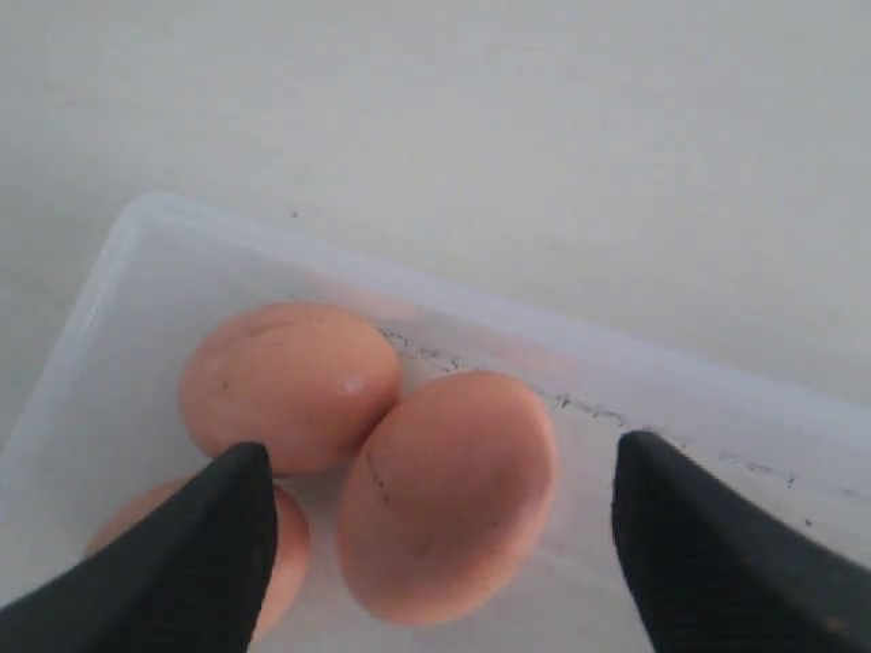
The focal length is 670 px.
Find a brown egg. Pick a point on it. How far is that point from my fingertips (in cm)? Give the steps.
Where the fingertips would meet: at (441, 488), depth ≈ 12.0 cm
Brown egg: at (449, 489), depth ≈ 13.5 cm
Ahead = object depth − fingertip depth = 13.5 − 12.0 = 1.5 cm
Right of the fingertips ≈ 0.2 cm
Down from the fingertips ≈ 0.4 cm
Distance = √(ahead² + right² + down²) = √(1.5² + 0.2² + 0.4²) = 1.6 cm
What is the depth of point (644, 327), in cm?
17.7
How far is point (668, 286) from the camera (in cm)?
17.9
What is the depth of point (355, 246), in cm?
20.8
